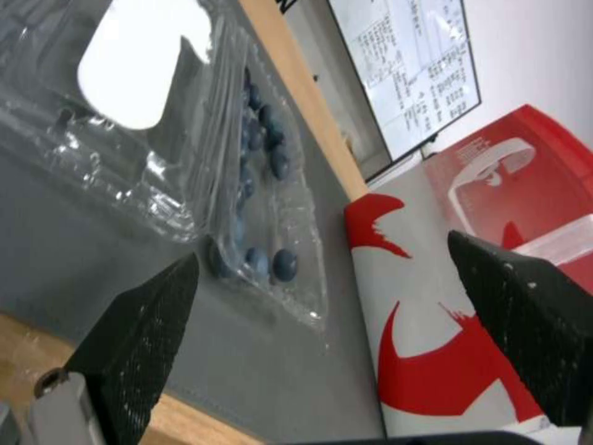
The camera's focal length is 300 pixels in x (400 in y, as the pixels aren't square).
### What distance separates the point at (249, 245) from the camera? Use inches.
8.6 inches

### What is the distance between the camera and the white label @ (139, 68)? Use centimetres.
13.9 centimetres

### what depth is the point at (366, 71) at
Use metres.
2.651 metres

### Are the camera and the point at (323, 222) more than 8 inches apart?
yes

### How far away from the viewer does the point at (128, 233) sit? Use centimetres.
13.4 centimetres

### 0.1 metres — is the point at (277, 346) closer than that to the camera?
no

